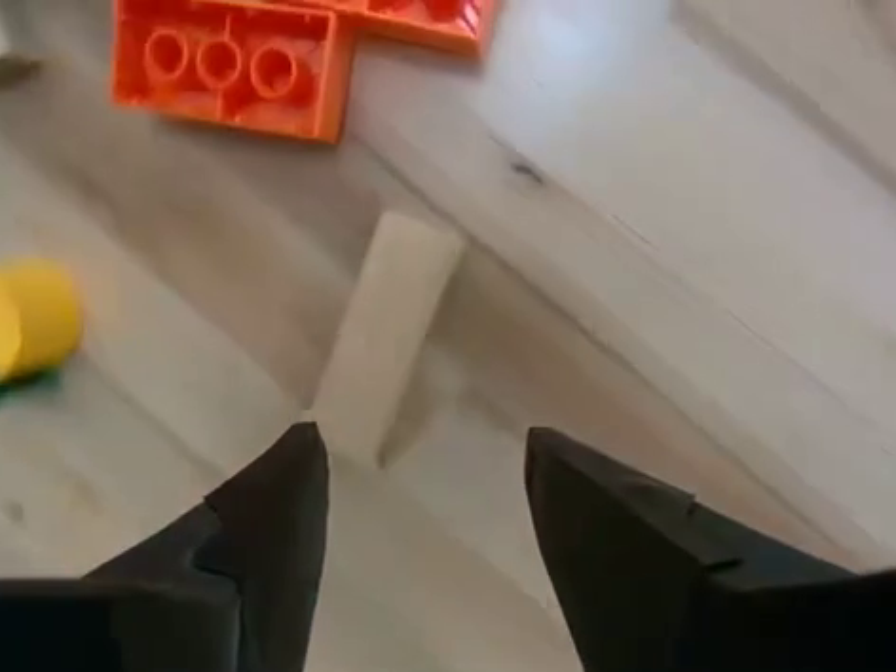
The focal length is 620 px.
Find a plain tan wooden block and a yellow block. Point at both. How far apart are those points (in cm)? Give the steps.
Plain tan wooden block: pixel (412, 257), depth ≈ 17.7 cm
Yellow block: pixel (12, 297), depth ≈ 19.5 cm
Gap in the image plane ≈ 12.6 cm
Depth gap = 19.5 - 17.7 = 1.8 cm
Straight-line distance = √(gap in the image plane² + depth gap²) = √(12.6² + 1.8²) = 12.7 cm
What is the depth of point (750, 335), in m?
0.176
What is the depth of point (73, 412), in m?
0.233
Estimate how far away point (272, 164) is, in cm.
19.5
